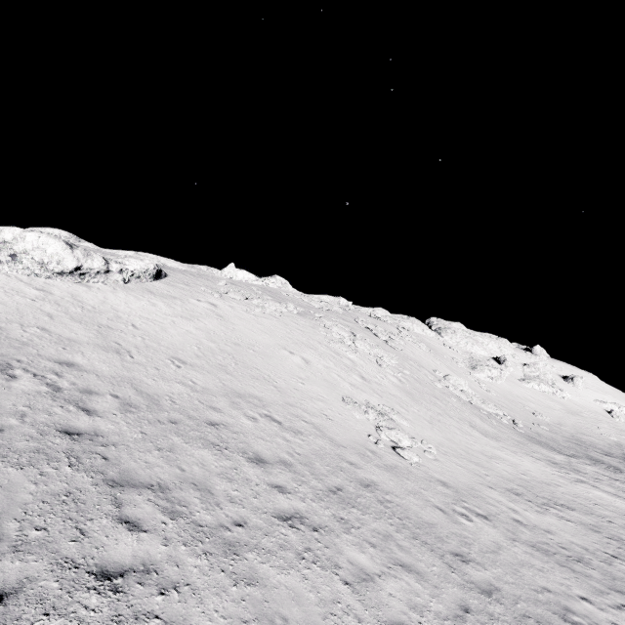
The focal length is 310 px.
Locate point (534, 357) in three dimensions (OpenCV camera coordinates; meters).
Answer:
(53.63, 10.96, 75.44)

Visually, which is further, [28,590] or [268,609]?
[268,609]

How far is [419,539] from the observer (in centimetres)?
949

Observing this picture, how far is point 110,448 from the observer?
7.97 meters

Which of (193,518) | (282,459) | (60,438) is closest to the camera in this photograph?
(193,518)

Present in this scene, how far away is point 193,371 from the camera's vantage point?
14.3 m

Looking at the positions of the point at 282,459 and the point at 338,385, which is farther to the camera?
the point at 338,385

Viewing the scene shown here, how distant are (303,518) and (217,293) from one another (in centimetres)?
2136

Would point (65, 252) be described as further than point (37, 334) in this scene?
Yes

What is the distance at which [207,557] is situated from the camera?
20.1 ft

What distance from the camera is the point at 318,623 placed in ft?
18.9

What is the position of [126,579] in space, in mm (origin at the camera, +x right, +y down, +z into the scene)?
(-3049, 4377, 5121)

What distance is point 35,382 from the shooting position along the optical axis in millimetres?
9273

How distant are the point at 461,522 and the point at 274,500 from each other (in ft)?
24.2

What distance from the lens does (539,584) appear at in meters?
9.52

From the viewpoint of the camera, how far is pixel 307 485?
9844 mm

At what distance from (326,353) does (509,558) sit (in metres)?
15.7

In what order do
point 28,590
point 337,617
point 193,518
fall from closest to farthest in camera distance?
point 28,590
point 337,617
point 193,518

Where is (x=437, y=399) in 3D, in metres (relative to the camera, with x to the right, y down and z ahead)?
(10.14, 7.12, 25.45)

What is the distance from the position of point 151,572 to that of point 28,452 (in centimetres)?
393

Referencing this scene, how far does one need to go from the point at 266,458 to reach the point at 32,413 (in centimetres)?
650

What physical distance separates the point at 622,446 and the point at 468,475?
46048 mm

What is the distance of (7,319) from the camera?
12398 millimetres
